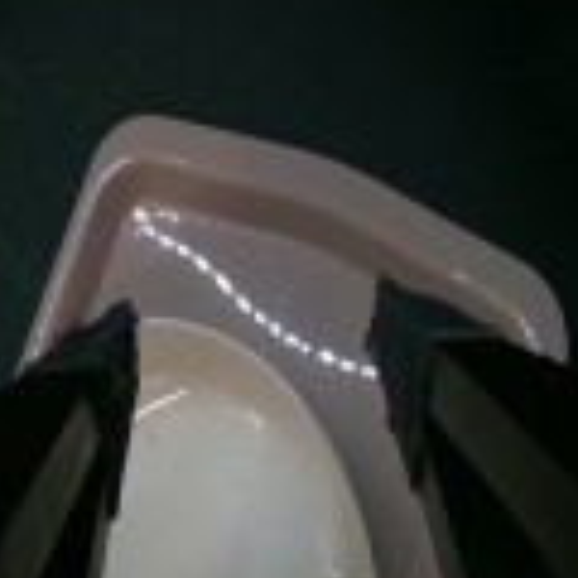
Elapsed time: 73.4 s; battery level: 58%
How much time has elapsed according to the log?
The elapsed time is 73.4 s.
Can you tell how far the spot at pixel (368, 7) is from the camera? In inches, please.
10.7 in
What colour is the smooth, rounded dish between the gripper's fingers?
Cream or off-white
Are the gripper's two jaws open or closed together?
The gripper's jaws are open.
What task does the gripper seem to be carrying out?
Reaching into a tray
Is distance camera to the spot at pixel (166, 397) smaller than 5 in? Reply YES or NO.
NO
